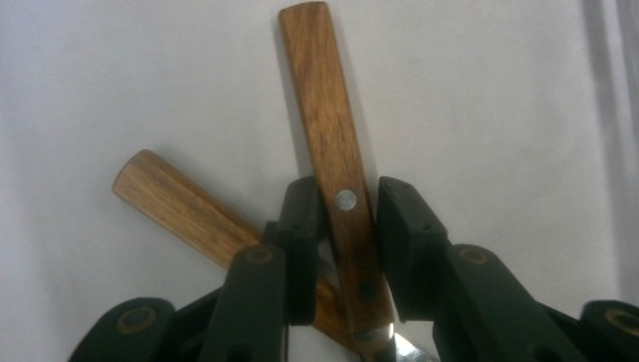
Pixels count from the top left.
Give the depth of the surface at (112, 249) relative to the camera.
In camera coordinates, the surface at (112, 249) has a depth of 10.5cm.
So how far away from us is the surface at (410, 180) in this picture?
The surface at (410, 180) has a depth from the camera of 11.3cm.
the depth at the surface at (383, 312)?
The surface at (383, 312) is at a depth of 8.4cm.
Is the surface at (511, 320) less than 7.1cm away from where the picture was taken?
Yes
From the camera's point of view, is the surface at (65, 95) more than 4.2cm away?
Yes
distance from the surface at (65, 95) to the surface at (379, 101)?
From the surface at (65, 95) to the surface at (379, 101) it is 10.0cm.
